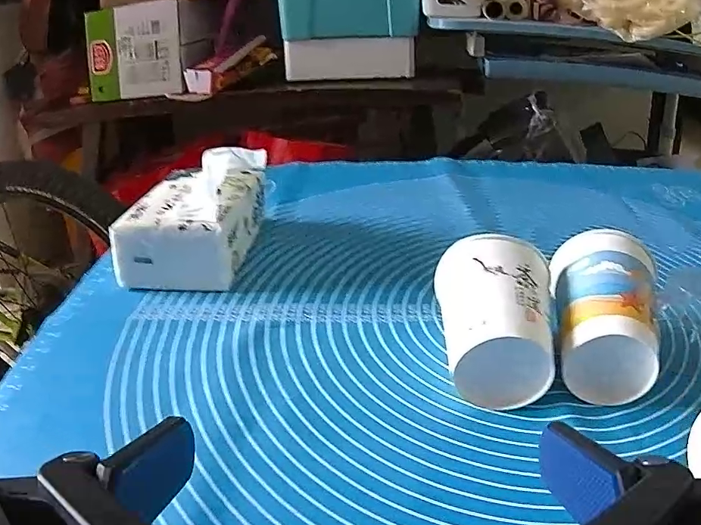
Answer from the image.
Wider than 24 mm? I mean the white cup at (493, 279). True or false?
true
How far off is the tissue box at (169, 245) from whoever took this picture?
362 mm
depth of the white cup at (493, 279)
275 mm
